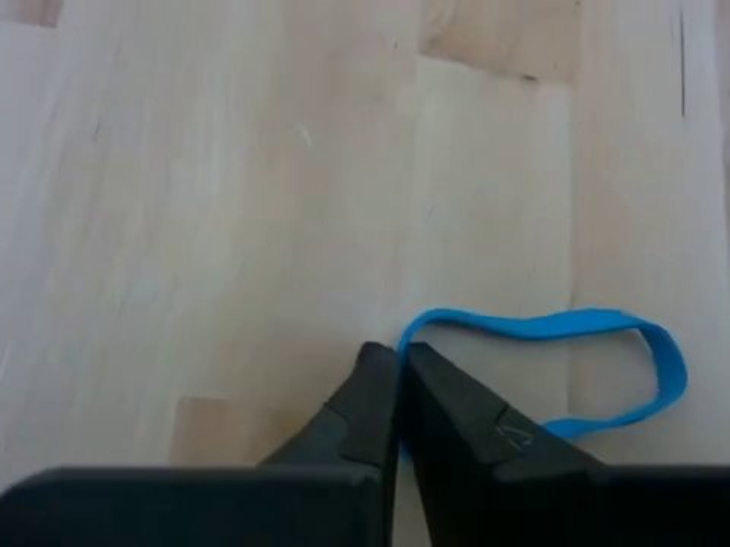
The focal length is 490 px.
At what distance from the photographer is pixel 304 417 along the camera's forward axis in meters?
0.102

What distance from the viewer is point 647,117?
13.3 centimetres

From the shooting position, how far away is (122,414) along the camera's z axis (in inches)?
3.80

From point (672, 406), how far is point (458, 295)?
0.058 meters

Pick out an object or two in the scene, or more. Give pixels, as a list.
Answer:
- blue rubber band (581,365)

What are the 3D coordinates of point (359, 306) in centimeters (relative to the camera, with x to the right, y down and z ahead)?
(-0.1, 0.7, 10.9)

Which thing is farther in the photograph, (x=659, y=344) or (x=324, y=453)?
(x=659, y=344)

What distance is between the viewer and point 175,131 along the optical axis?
110 millimetres

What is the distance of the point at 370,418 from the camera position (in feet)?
0.232

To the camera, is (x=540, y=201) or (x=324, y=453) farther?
(x=540, y=201)

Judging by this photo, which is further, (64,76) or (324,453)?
(64,76)

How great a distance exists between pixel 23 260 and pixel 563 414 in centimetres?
12.1

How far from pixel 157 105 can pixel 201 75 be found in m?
0.013

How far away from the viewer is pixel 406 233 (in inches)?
4.51

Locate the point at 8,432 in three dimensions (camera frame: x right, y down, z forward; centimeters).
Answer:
(-6.9, 3.1, 9.3)

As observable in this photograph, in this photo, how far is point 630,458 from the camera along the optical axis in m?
0.112

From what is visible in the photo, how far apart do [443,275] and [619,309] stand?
1.77 inches

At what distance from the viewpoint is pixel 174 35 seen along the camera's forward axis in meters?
0.115
